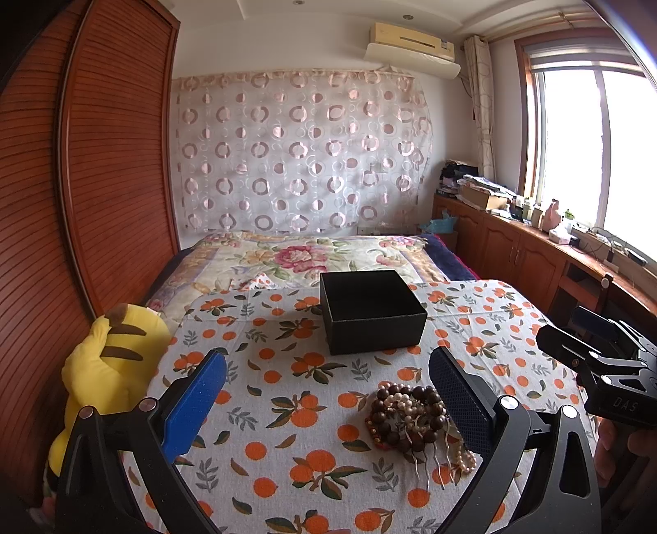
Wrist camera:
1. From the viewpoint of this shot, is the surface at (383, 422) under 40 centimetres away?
yep
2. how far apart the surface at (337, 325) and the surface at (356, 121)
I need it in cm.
approximately 208.3 centimetres
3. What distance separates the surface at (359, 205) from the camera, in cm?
approximately 218.8 centimetres
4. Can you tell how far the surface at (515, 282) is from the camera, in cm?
approximately 129.7 centimetres
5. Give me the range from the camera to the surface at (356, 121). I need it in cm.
approximately 182.9 centimetres
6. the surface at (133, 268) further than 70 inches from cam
nope
